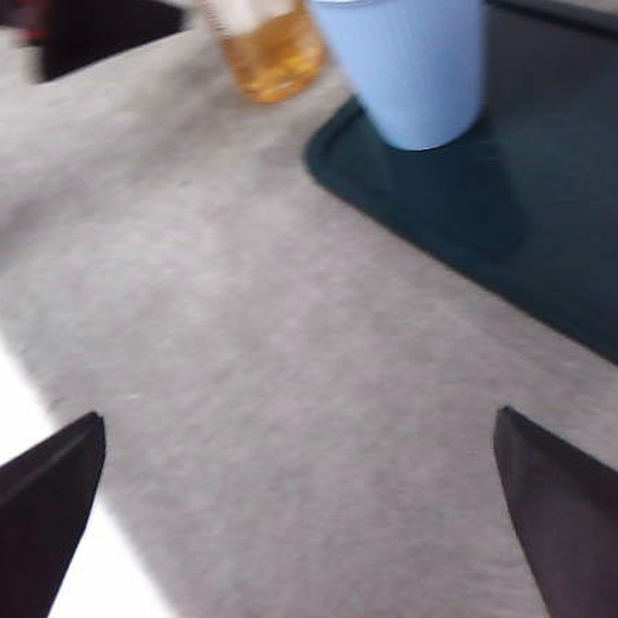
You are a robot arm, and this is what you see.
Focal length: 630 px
If the robot grabbed at the view's centre and missed the tray at pixel (544, 203), which way should the next attempt move, left or right? Format: JSON
=> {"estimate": "right"}
Measuring sideways from the tray at pixel (544, 203), which edge of the frame, right or left, could a ruler reach only in the longest distance? Format: JSON
=> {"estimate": "left"}
